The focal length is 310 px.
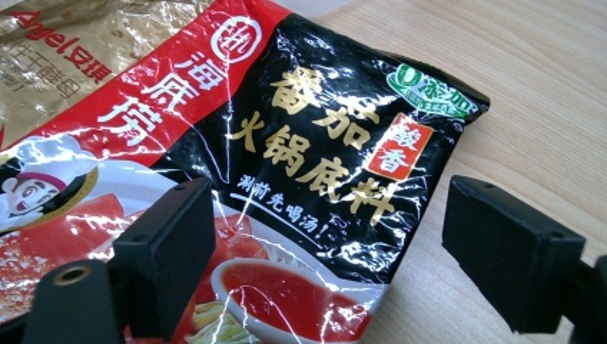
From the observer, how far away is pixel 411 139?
12.7 centimetres

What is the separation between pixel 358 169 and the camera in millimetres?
120

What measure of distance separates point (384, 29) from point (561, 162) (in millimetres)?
128

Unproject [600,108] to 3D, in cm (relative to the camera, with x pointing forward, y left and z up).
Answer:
(17.4, -16.8, 3.6)

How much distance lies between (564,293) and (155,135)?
13.1 cm

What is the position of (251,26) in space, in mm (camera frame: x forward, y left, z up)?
(153, 25, 72)

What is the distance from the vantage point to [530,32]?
20.8 centimetres

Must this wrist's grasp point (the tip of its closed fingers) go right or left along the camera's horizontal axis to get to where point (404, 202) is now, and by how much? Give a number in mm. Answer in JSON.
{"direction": "right", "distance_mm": 28}

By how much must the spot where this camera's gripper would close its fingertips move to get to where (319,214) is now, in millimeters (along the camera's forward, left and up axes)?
(0, 3, -7)

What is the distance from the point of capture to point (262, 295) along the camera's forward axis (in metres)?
0.09

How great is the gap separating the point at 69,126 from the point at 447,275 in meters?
0.16

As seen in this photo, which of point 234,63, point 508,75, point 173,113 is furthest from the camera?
point 508,75

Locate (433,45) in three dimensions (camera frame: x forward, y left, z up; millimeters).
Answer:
(198, -84, 82)

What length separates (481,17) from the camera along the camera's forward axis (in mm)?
215

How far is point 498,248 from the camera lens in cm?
7.1

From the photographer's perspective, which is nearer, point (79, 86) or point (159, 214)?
point (159, 214)

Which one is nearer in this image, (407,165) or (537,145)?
(407,165)

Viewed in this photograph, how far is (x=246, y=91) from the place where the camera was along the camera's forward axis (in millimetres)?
138

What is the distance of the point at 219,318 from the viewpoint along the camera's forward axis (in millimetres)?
89

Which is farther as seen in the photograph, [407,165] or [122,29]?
[122,29]

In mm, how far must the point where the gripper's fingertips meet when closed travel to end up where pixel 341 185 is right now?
9

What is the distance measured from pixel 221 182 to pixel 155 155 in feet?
0.09

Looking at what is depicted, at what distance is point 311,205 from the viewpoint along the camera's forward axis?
4.48 inches

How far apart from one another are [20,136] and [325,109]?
0.379 ft

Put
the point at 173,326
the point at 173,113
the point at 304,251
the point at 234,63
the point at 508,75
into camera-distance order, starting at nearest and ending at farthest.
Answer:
1. the point at 173,326
2. the point at 304,251
3. the point at 173,113
4. the point at 234,63
5. the point at 508,75

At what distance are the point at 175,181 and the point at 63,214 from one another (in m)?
0.04

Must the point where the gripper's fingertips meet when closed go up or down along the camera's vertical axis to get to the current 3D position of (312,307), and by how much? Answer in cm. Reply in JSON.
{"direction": "down", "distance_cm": 3.2}
